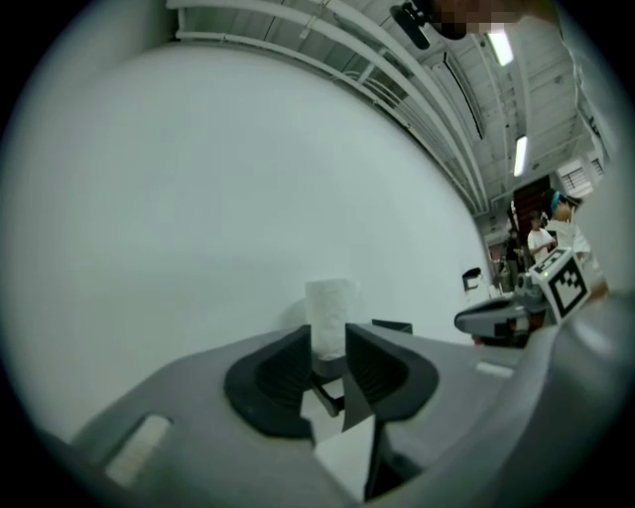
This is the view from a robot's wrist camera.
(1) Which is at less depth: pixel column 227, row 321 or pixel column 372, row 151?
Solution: pixel column 227, row 321
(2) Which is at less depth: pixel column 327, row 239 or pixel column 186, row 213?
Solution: pixel column 186, row 213
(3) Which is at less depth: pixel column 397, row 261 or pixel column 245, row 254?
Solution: pixel column 245, row 254
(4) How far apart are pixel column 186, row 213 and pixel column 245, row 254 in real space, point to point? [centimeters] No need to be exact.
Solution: 13 cm
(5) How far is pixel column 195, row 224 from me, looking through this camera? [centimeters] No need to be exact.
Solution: 20 cm
